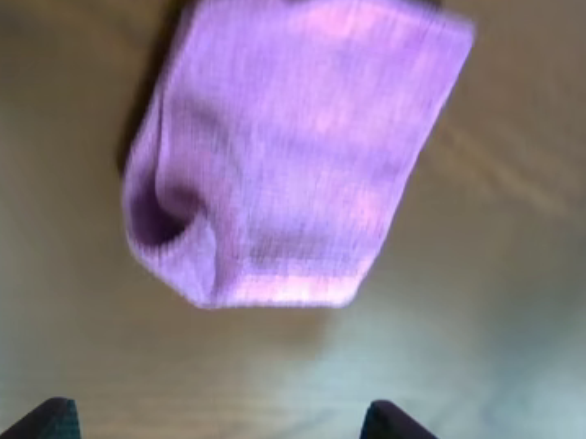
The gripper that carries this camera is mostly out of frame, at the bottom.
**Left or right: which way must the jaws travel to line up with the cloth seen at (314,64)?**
right

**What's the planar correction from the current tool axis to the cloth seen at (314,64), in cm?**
right: 4, up: 4

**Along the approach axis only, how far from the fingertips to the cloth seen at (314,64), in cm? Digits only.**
16

